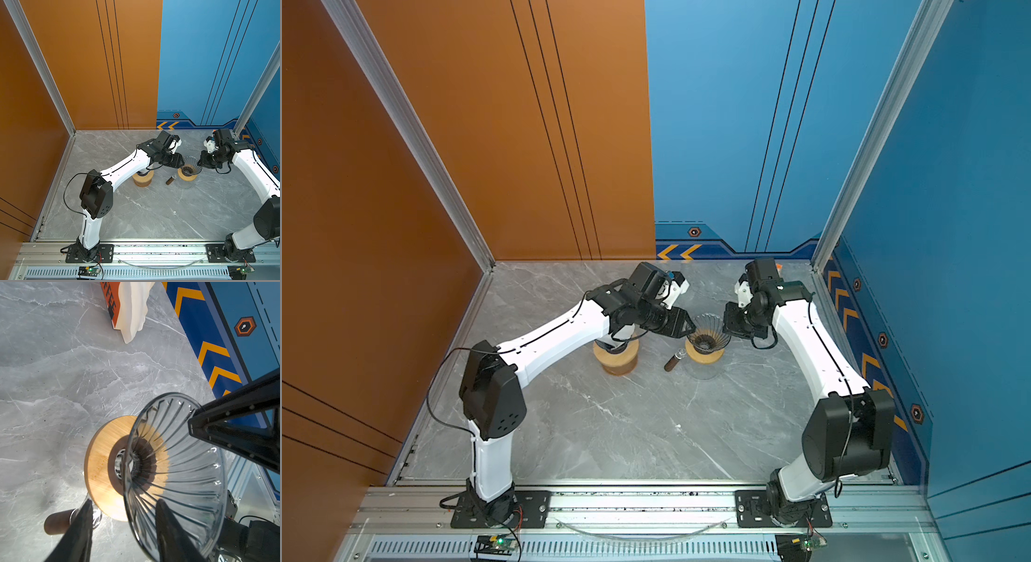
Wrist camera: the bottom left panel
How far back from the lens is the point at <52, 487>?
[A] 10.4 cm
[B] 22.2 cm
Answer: B
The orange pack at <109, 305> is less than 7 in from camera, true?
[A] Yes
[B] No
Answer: B
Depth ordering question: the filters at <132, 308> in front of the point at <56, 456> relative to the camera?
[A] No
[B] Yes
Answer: A
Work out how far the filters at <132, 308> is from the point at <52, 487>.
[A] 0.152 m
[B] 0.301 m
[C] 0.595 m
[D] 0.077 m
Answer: B
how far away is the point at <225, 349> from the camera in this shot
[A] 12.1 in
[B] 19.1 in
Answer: B
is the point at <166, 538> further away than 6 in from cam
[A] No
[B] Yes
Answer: A
